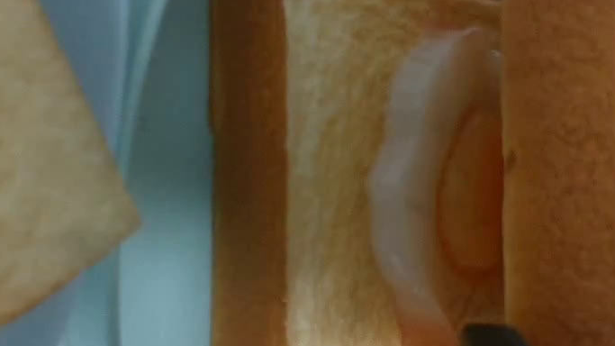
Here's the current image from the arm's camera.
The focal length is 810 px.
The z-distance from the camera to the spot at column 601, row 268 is 128 millimetres.
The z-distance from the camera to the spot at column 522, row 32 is 136 millimetres.
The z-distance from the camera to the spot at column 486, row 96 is 166 millimetres.
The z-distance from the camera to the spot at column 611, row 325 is 126 millimetres.
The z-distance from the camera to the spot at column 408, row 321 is 162 millimetres.
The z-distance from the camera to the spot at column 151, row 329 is 144 millimetres.
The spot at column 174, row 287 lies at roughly 148 millimetres from the camera.
